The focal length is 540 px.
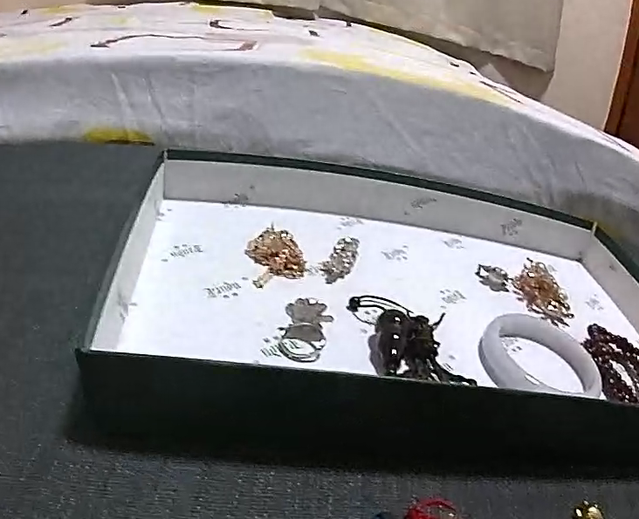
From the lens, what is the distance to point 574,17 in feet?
5.917

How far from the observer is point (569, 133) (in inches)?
22.71

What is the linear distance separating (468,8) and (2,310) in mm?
1915

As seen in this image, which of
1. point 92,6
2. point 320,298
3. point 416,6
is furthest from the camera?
point 416,6

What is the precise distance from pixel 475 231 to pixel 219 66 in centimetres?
31.7

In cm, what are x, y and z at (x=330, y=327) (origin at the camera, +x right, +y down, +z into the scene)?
(0.5, 3.1, 24.4)

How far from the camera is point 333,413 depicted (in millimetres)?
170

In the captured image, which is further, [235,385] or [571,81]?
[571,81]

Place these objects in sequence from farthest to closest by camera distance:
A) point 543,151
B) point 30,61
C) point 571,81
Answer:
point 571,81 > point 543,151 > point 30,61

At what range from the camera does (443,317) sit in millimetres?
274

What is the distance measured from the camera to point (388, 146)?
560 mm

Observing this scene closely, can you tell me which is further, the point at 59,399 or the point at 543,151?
the point at 543,151

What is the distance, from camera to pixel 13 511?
129 mm

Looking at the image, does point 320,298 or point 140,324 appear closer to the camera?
point 140,324

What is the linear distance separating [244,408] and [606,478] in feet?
0.534

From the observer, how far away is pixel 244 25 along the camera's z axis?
105.1 cm

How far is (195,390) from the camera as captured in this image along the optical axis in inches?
6.27

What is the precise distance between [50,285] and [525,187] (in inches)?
20.22

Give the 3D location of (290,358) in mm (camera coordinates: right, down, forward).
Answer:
(-12, 41, 218)

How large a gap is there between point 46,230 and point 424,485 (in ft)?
0.842

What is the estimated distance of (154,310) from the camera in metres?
0.230

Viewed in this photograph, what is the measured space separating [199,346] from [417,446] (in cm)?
9.6

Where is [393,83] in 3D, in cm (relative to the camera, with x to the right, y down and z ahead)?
(8.5, -19.1, 55.3)
